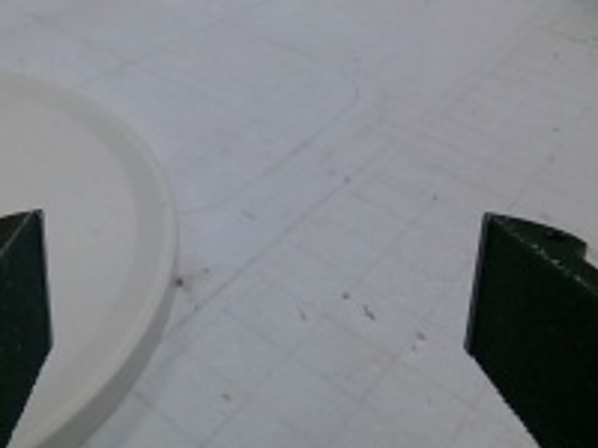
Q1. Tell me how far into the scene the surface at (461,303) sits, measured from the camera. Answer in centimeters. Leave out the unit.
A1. 21.6

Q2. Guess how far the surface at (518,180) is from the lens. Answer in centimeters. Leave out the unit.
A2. 27.6

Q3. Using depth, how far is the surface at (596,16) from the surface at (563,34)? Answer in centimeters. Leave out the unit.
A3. 4.6

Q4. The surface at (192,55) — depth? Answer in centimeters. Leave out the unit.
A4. 32.0

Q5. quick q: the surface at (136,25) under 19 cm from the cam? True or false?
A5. false

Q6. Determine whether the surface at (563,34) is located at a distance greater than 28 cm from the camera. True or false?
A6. true

